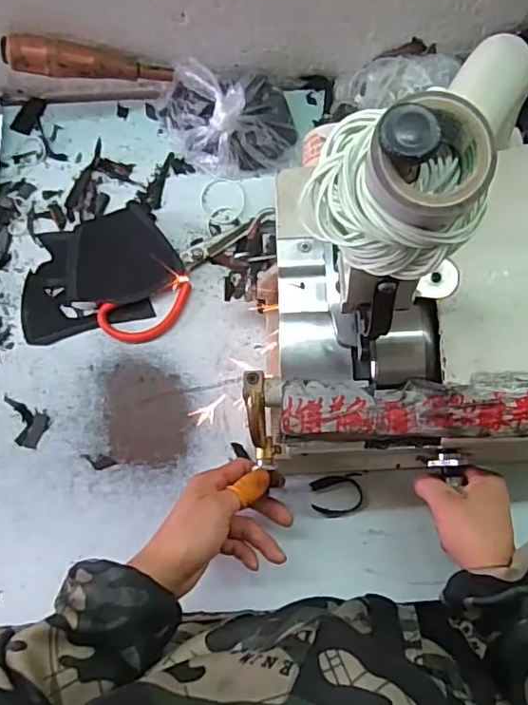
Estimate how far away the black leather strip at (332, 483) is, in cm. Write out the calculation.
Edge pixels: (310, 504), (364, 503)
Actual size ~ 5.1 cm
Size in the image = sqrt((364 - 310)**2 + (504 - 503)**2) = 54 px
Focal length ~ 570 px
Distance from the camera = focal length * actual size / size in the image = 570 * 5.1 / 54 = 53.8 cm
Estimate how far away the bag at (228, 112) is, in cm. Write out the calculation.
Edge pixels: (160, 120), (294, 120)
Actual size ~ 13.5 cm
Size in the image = 294 - 160 = 134 px
Distance from the camera = focal length * actual size / size in the image = 570 * 13.5 / 134 = 57.4 cm
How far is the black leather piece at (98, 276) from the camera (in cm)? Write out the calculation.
Edge pixels: (20, 315), (183, 262)
Actual size ~ 17.2 cm
Size in the image = sqrt((183 - 20)**2 + (315 - 262)**2) = 171 px
Distance from the camera = focal length * actual size / size in the image = 570 * 17.2 / 171 = 57.3 cm
